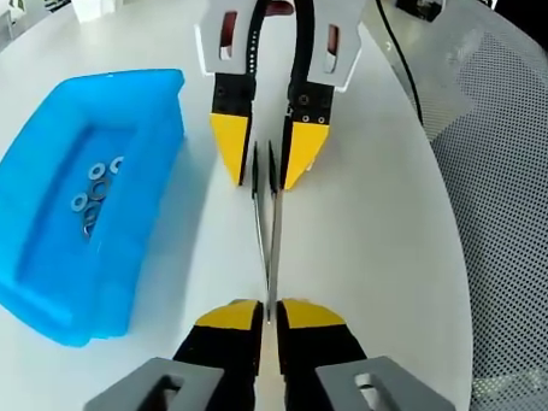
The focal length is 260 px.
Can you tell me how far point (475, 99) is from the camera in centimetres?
18.8

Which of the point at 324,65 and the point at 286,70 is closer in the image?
the point at 324,65

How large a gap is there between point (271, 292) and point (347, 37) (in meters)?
0.139

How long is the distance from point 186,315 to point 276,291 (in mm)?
50

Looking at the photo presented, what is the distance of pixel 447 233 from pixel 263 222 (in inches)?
5.39

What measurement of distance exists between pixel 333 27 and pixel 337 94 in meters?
0.131

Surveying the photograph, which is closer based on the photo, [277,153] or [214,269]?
[214,269]

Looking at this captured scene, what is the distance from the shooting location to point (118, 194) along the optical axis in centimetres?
9.8

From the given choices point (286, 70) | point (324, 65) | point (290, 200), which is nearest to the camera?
point (324, 65)

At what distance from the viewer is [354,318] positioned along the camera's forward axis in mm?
127

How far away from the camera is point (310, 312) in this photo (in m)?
0.095

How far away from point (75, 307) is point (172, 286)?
0.063 meters

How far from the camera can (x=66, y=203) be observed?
140mm

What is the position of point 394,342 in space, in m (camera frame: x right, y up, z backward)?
(0.069, -0.080, -0.119)

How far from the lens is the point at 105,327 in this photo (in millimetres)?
87

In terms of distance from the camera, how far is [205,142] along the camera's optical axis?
18.1 centimetres

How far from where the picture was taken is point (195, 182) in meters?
0.162

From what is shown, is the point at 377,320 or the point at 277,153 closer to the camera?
the point at 377,320

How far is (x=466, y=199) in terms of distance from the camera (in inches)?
7.39

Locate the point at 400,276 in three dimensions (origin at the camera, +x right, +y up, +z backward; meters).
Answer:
(0.078, -0.045, -0.140)

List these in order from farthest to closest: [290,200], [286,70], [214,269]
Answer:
[286,70]
[290,200]
[214,269]

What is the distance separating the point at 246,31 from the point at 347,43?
52mm

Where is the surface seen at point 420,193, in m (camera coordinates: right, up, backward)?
(0.114, 0.007, -0.174)
